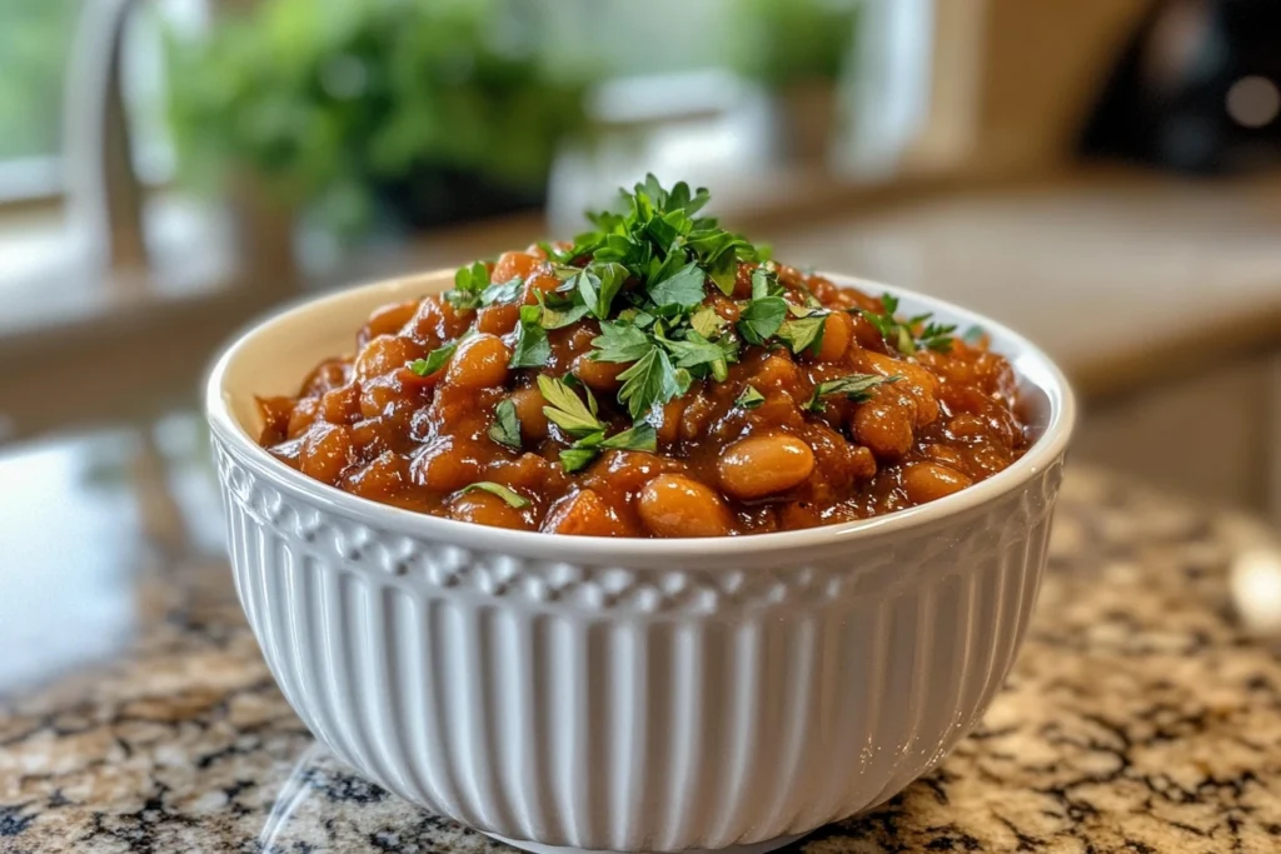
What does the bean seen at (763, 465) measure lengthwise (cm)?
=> roughly 1.6 cm
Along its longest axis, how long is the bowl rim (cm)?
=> roughly 13.1 cm
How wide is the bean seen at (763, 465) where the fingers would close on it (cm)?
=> roughly 1.0 cm
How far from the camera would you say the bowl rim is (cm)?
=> roughly 31.6 cm
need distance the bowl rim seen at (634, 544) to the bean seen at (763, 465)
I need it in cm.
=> roughly 3.4 cm
